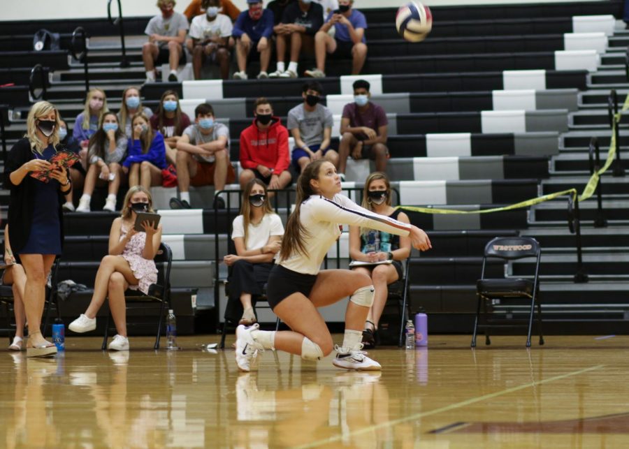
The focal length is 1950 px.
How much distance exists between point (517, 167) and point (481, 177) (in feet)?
1.18

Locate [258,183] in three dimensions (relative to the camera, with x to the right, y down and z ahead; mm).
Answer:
(-431, -316, 14941)

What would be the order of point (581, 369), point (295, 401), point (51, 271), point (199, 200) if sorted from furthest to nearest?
point (199, 200), point (51, 271), point (581, 369), point (295, 401)

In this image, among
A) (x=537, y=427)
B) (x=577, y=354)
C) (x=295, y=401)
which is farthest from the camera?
(x=577, y=354)

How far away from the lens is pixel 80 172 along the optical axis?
18.5 m

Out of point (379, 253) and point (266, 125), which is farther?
point (266, 125)

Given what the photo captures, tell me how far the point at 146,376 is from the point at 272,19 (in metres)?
11.4

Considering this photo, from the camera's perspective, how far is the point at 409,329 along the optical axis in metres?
14.0

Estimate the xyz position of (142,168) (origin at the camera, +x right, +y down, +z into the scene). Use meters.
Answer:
(-1.58, -0.52, 18.00)

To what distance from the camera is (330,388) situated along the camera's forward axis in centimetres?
878

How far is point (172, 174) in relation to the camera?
18.6m

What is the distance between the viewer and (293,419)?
22.7ft

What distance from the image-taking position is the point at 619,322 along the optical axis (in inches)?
607

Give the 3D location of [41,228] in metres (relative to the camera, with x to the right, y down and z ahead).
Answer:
(-1.80, 0.03, 12.86)

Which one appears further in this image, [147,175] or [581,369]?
[147,175]

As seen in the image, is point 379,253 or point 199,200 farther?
point 199,200

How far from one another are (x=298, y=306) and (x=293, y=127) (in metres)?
8.32

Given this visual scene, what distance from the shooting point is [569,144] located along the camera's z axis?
19.4 m

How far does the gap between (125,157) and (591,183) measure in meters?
4.35

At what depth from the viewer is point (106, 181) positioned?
60.6 ft

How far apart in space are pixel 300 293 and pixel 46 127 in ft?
10.9

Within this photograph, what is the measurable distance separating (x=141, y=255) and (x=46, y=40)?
982 cm

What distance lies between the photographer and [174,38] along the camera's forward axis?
2171 cm
